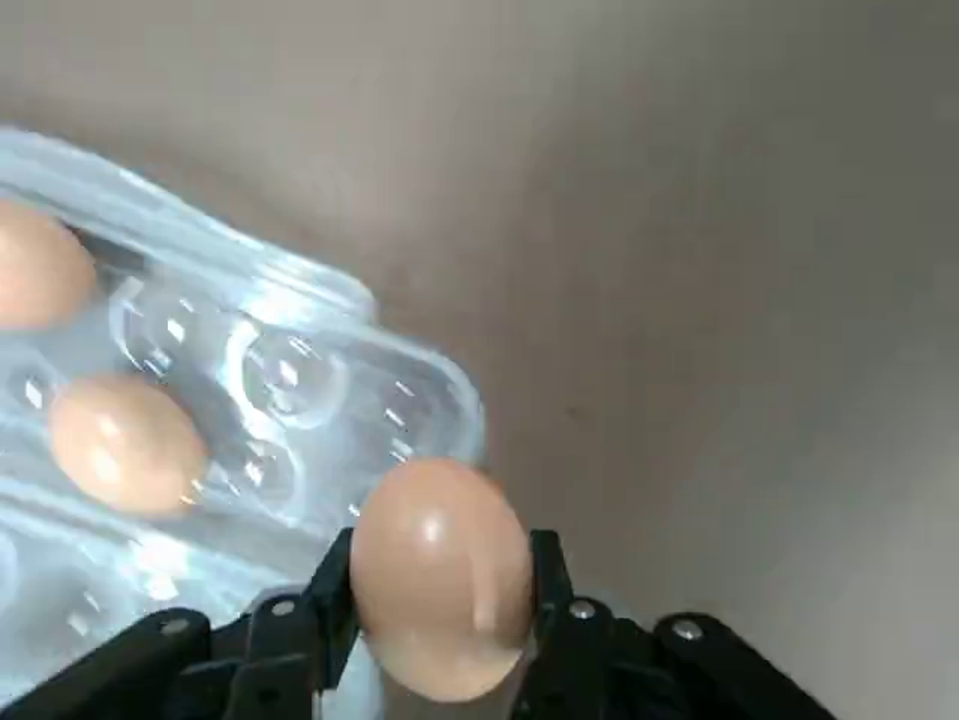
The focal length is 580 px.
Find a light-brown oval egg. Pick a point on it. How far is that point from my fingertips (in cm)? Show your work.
Where the fingertips would meet: pixel (451, 557), depth ≈ 15.6 cm
Light-brown oval egg: pixel (48, 273), depth ≈ 20.1 cm
Ahead = object depth - fingertip depth = 20.1 - 15.6 = 4.5 cm
Right of the fingertips ≈ -14.3 cm
Down from the fingertips ≈ -8.4 cm
Straight-line distance = √(ahead² + right² + down²) = √(4.5² + (-14.3)² + (-8.4)²) = 17.2 cm
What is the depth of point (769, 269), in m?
0.231
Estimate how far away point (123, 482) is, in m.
0.206
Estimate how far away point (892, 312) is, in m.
0.235
